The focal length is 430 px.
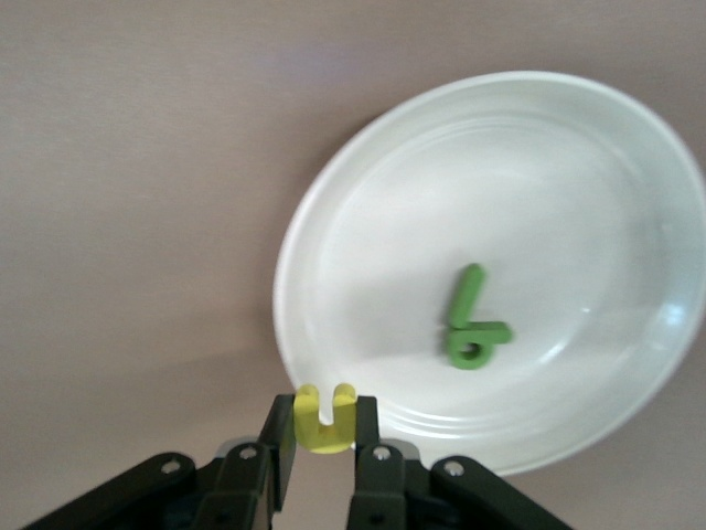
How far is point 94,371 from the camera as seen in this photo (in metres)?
0.221

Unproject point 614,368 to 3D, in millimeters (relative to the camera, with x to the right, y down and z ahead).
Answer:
(136, 53, 223)

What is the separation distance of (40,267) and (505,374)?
0.789 feet

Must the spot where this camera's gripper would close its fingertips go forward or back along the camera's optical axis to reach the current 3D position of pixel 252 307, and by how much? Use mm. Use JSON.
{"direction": "forward", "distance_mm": 50}

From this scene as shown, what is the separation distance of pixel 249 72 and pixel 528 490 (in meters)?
0.285

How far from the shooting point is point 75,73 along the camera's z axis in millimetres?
174

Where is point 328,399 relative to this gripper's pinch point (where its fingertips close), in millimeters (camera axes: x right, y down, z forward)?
(-3, 5, 47)

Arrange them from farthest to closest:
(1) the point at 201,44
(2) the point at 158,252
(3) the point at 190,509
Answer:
(2) the point at 158,252, (1) the point at 201,44, (3) the point at 190,509

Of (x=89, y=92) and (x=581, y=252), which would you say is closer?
(x=89, y=92)

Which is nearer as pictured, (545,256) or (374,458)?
(374,458)

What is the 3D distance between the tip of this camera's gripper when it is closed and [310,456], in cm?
10.0

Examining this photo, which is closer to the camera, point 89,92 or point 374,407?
point 374,407

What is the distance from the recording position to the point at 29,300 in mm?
206

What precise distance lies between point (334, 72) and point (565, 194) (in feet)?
0.389

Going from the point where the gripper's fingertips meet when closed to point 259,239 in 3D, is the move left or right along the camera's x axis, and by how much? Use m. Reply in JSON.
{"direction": "left", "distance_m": 0.035}

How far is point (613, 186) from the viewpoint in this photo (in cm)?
19.4

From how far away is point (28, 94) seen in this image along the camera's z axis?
0.176 metres

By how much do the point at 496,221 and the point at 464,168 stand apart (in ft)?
0.100

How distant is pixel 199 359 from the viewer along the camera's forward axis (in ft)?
0.729

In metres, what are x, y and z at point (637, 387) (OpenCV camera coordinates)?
(0.145, 0.062, 0.218)

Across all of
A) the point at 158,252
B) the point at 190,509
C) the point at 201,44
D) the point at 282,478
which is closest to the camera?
the point at 190,509

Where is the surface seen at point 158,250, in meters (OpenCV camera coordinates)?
(-0.093, -0.008, 0.201)

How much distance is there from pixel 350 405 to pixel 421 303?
0.257 feet

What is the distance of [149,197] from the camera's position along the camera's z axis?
0.193 meters

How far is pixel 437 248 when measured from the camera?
20.4 cm

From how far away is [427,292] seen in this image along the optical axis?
8.33 inches

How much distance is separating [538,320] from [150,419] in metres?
0.216
